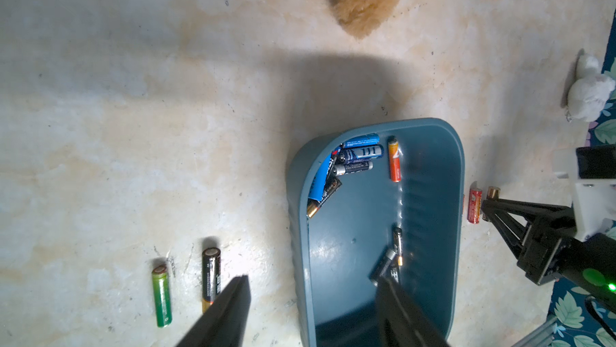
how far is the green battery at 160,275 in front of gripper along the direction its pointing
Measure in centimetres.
about 5.1cm
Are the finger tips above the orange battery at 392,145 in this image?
no
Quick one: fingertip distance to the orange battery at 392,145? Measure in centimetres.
about 17.8cm
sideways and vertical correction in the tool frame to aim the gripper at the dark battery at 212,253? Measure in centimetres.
8.4cm left, 5.7cm down
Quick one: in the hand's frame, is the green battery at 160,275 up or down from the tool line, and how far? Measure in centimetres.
6.0cm down
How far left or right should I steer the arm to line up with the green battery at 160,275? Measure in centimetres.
11.6cm left
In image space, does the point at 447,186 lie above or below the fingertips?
above
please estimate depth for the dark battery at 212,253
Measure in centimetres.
about 18.1cm
